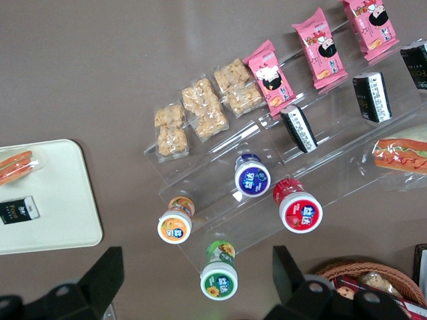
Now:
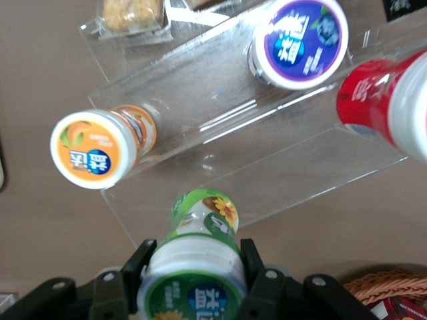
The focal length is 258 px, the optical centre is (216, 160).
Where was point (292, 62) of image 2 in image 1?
[250, 188]
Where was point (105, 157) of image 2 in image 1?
[180, 231]
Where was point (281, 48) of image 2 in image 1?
[245, 184]
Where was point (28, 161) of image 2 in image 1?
[115, 222]
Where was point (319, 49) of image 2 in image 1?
[260, 183]
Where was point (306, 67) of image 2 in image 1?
[256, 189]
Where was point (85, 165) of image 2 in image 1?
[172, 234]
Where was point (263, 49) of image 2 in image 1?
[238, 184]
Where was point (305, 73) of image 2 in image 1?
[256, 191]
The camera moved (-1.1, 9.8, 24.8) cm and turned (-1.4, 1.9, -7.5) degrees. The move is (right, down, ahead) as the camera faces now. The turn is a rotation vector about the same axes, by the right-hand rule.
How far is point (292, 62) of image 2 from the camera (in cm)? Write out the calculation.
In image 1: (250, 188)
Lens distortion: small
Without the rotation = (250, 188) rotated by (1.4, -1.9, 7.5) degrees = (238, 185)
Disparity in y = 185 - 62 = 123 px
Pixels from centre = 185 - 160 = 25 px
Depth = (focal length × move down - pixels from centre × move ahead) / disparity = (258 × 9.8 - 25 × 24.8) / 123 = (2528.4 - 620) / 123 = 1908.4 / 123 = 15.5 cm
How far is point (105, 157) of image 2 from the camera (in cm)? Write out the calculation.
In image 1: (180, 231)
Lens distortion: small
Without the rotation = (180, 231) rotated by (1.4, -1.9, 7.5) degrees = (163, 219)
Disparity in y = 219 - 157 = 62 px
Pixels from centre = 219 - 160 = 59 px
Depth = (focal length × move down - pixels from centre × move ahead) / disparity = (258 × 9.8 - 59 × 24.8) / 62 = (2528.4 - 1463.2) / 62 = 1065.2 / 62 = 17.2 cm
